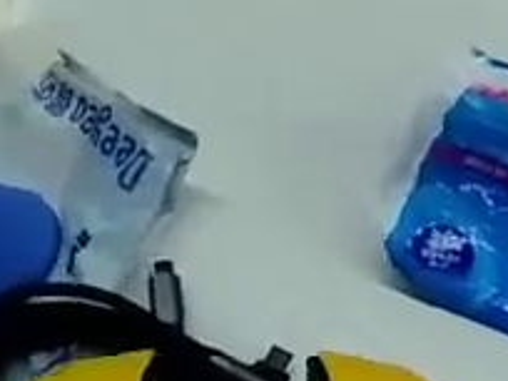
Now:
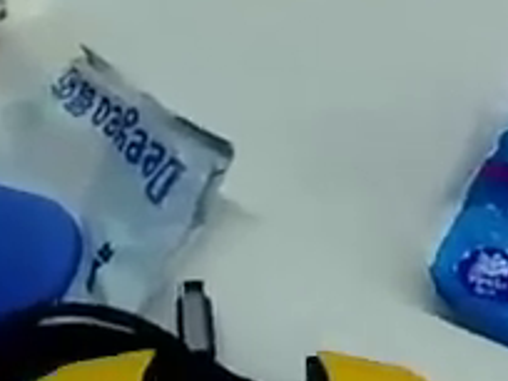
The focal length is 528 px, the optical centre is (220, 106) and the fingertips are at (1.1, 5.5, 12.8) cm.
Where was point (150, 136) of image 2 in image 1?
[122, 130]
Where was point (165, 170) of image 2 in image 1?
[136, 160]
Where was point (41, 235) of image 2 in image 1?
[23, 225]
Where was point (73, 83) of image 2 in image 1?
[52, 85]
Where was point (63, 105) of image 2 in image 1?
[43, 106]
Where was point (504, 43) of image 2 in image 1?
[456, 34]
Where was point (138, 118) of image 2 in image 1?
[111, 114]
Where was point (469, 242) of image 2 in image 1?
[421, 220]
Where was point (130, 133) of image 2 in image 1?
[104, 128]
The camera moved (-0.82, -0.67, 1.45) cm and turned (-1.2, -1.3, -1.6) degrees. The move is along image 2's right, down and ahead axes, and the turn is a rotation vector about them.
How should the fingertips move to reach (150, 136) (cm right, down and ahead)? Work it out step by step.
Same point in image 1: (122, 130)
Lens distortion: small
With the camera's turn undone = (122, 130) rotated by (1.2, 1.3, 1.6) degrees = (134, 116)
Shift in y = 116 − 136 = -20 px
Pixels from centre = 116 − 106 = 10 px
Depth = (focal length × move down − pixels from centre × move ahead) / shift = (528 × (-0.67) − 10 × 1.45) / (-20) = (-353.76 − 14.5) / (-20) = -368.26 / (-20) = 18.4 cm
Right of the camera = (x − centre x) × depth / focal length = (150 − 220) × 18.4 / 528 = -2.4 cm
Down from the camera = (y − centre y) × depth / focal length = (136 − 106) × 18.4 / 528 = 1.0 cm
Offset = (right, down, depth) − fingertips = (-2.4, 1.0, 18.4) − (1.1, 5.5, 12.8) = (-3.5, -4.5, 5.6) cm
Would the fingertips close on that exact spot? no
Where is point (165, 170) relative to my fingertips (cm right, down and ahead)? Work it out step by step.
Same point in image 1: (136, 160)
Lens distortion: small
With the camera's turn undone = (136, 160) rotated by (1.2, 1.3, 1.6) degrees = (147, 147)
Shift in y = 147 − 170 = -23 px
Pixels from centre = 147 − 106 = 41 px
Depth = (focal length × move down − pixels from centre × move ahead) / shift = (528 × (-0.67) − 41 × 1.45) / (-23) = (-353.76 − 59.45) / (-23) = -413.21 / (-23) = 18.0 cm
Right of the camera = (x − centre x) × depth / focal length = (165 − 220) × 18.0 / 528 = -1.9 cm
Down from the camera = (y − centre y) × depth / focal length = (170 − 106) × 18.0 / 528 = 2.2 cm
Offset = (right, down, depth) − fingertips = (-1.9, 2.2, 18.0) − (1.1, 5.5, 12.8) = (-3.0, -3.3, 5.2) cm
Would the fingertips close on that exact spot? no
